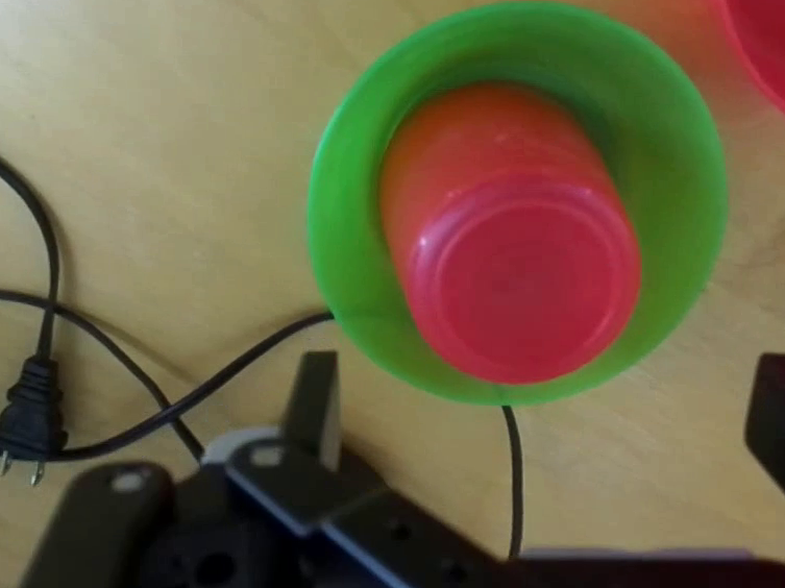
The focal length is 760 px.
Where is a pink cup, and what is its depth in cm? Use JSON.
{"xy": [513, 246], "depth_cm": 17.8}
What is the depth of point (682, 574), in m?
0.09
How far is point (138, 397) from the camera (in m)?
0.29
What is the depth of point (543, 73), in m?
0.24
